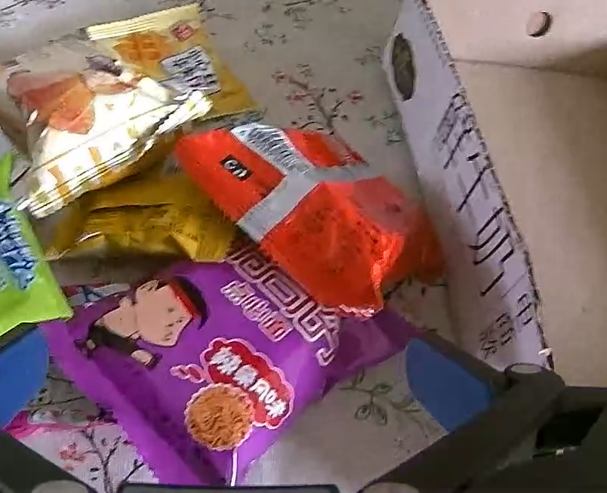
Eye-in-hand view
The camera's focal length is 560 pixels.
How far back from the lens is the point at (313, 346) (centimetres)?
Roughly 19.9 centimetres.
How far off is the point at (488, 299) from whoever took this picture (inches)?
Roughly 8.3 inches.
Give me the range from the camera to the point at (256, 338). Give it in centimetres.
Roughly 19.2 centimetres.
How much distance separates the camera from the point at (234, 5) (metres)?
Roughly 0.347 metres.
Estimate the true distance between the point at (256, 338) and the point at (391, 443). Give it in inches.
Roughly 3.1 inches.
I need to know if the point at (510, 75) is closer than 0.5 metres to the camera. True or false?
True.
